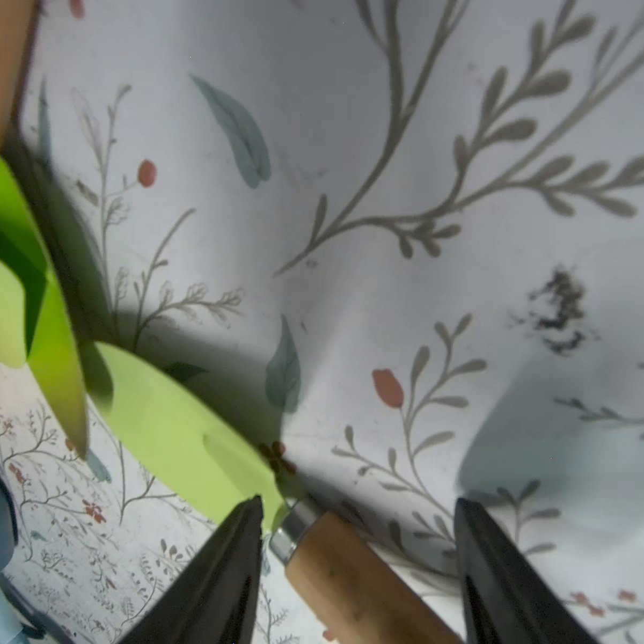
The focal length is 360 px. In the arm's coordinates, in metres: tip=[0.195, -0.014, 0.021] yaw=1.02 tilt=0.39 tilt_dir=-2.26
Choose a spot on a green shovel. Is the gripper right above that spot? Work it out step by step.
Green shovel: at (185, 423)
Going straight down, the gripper lands at: (383, 477)
Gap right in the picture: about -0.067 m
Gap up in the picture: about 0.006 m
Picture right, in the arm's axes = (cos(yaw), sin(yaw)) = (cos(1.02), sin(1.02)) = (0.523, 0.852)
Picture up, in the arm's axes = (-sin(yaw), cos(yaw)) = (-0.852, 0.523)
Move = gap right * picture right + gap up * picture up = -0.067 * (0.523, 0.852) + 0.006 * (-0.852, 0.523) = (-0.040, -0.054) m
New position = tip + move = (0.195, -0.014) + (-0.040, -0.054) = (0.155, -0.068) m
Length of the move = sqrt((-0.040)^2 + (-0.054)^2) = 0.067 m
Lined up (within 0.02 m)? 0.067 >= 0.02, so no
